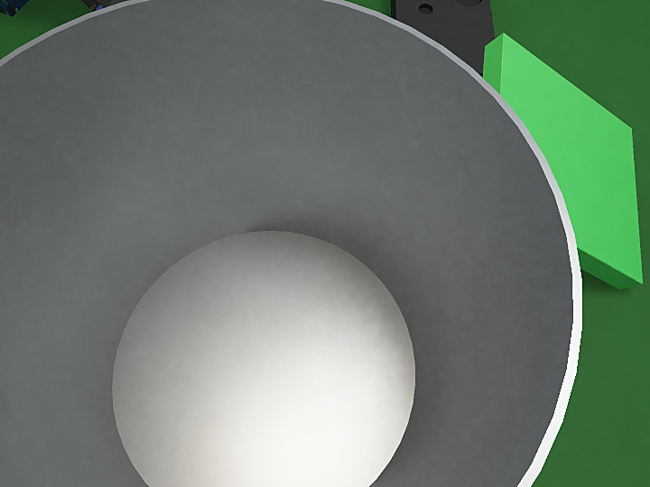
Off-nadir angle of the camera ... 25 degrees
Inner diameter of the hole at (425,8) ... 1.2 centimetres
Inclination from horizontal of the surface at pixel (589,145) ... 32 degrees
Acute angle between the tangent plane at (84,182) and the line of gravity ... 7 degrees
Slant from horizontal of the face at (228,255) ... 0 degrees
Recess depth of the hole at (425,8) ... 0.4 centimetres
